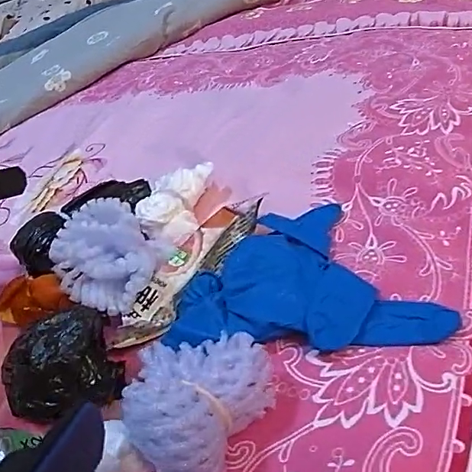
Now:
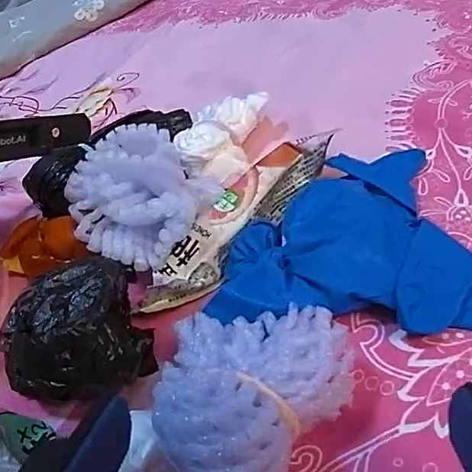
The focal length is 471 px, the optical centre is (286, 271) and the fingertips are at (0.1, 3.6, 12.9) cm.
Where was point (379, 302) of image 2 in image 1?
[295, 328]
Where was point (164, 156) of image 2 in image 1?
[127, 224]
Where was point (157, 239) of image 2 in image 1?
[124, 290]
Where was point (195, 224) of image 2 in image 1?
[154, 277]
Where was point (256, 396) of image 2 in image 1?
[195, 395]
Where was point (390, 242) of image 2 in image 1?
[302, 282]
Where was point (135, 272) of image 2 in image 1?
[108, 317]
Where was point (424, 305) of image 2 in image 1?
[328, 329]
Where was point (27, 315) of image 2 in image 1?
[24, 351]
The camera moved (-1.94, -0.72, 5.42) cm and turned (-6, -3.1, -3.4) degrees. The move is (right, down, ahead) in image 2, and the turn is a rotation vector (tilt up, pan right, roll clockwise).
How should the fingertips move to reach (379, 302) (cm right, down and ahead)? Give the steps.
In image 1: (295, 328)
Lens distortion: small
With the camera's turn undone = (295, 328) rotated by (6, 3.1, 3.4) degrees = (318, 280)
Shift in x = 318 - 379 = -61 px
Pixels from centre = 318 - 286 = 32 px
Depth = (focal length * move right - pixels from centre * move ahead) / shift = (471 * (-1.94) - 32 * 5.42) / (-61) = (-913.74 - 173.44) / (-61) = -1087.18 / (-61) = 17.8 cm
Right of the camera = (x - centre x) * depth / focal length = (379 - 286) * 17.8 / 471 = 3.5 cm
Down from the camera = (y - centre y) * depth / focal length = (302 - 271) * 17.8 / 471 = 1.2 cm
Offset = (right, down, depth) - fingertips = (3.5, 1.2, 17.8) - (0.1, 3.6, 12.9) = (3.4, -2.4, 4.9) cm
Would closing now pinch that exact spot? no
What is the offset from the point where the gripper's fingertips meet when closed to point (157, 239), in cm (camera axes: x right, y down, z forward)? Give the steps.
In image 1: (124, 290)
Lens distortion: small
With the camera's turn undone = (124, 290) rotated by (6, 3.1, 3.4) degrees = (152, 232)
Shift in y = 232 - 239 = -7 px, too small to triangulate
Depth ~ 20.0 cm
Right of the camera = (x - centre x) * depth / focal length = (157 - 286) * 20.0 / 471 = -5.5 cm
Down from the camera = (y - centre y) * depth / focal length = (239 - 271) * 20.0 / 471 = -1.4 cm
Offset = (right, down, depth) - fingertips = (-5.5, -1.4, 20.0) - (0.1, 3.6, 12.9) = (-5.6, -5.0, 7.1) cm
Would closing now pinch that exact spot? no
